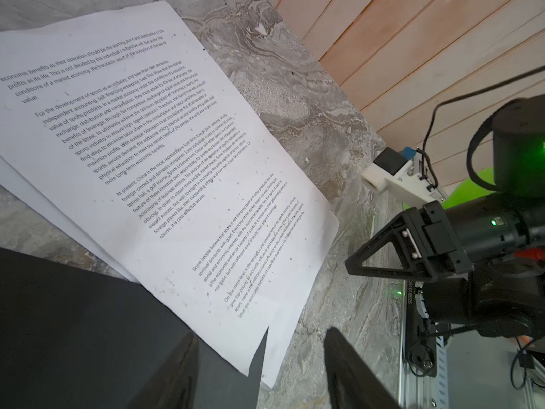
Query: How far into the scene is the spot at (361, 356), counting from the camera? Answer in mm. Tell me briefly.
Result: The spot at (361, 356) sits about 283 mm away.
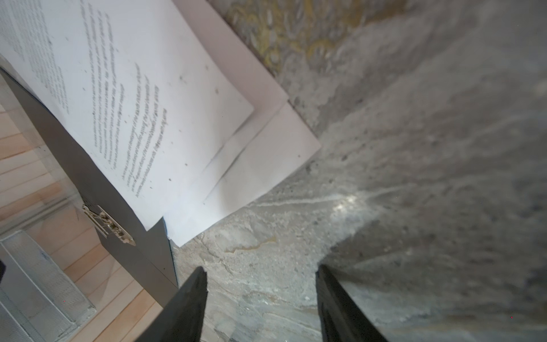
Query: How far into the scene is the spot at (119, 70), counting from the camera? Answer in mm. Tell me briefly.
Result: The spot at (119, 70) sits about 97 mm away.
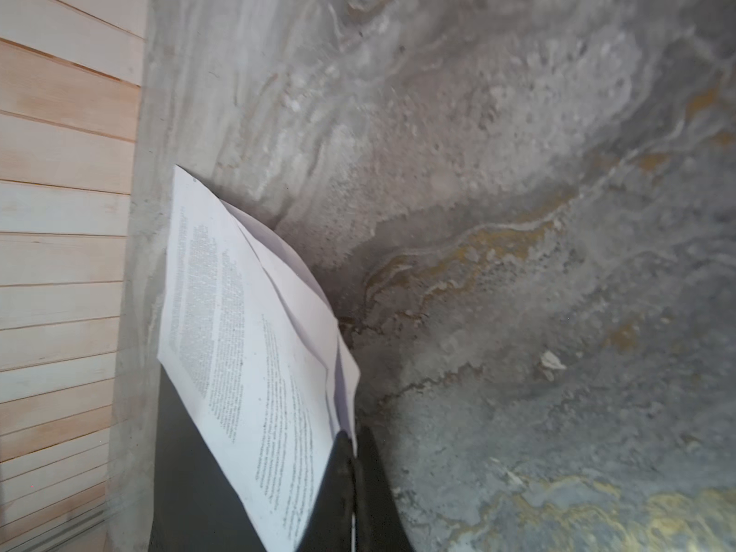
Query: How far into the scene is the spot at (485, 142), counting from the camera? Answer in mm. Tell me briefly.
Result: The spot at (485, 142) sits about 116 mm away.
